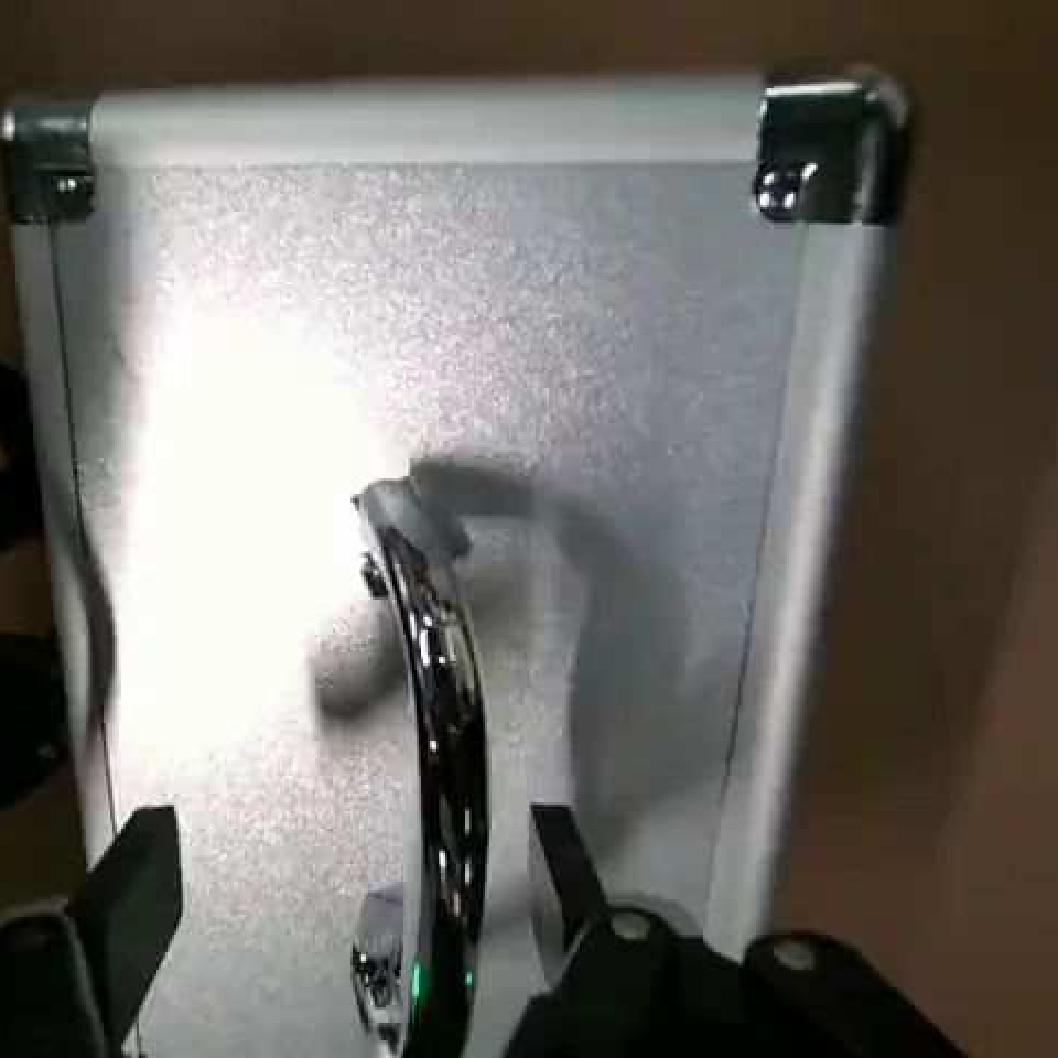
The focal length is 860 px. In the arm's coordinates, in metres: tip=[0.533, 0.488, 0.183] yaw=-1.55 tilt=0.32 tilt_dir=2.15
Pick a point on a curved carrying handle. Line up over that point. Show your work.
Curved carrying handle: at (437, 640)
Spot straight below the gripper: (410, 739)
Gap right in the image ≈ 0.015 m
Gap up in the image ≈ 0.040 m
Image right, in the arm's axes = (cos(yaw), sin(yaw)) = (cos(-1.55), sin(-1.55)) = (0.021, -1.000)
Image up, in the arm's axes = (-sin(yaw), cos(yaw)) = (1.000, 0.021)
Move = gap right · image right + gap up · image up = 0.015 · (0.021, -1.000) + 0.040 · (1.000, 0.021) = (0.040, -0.014) m
New position = tip + move = (0.533, 0.488) + (0.040, -0.014) = (0.573, 0.474) m
Distance to move = √(0.040² + (-0.014)²) = 0.042 m
Already lined up (within 0.02 m)? 0.042 ≥ 0.02, so no
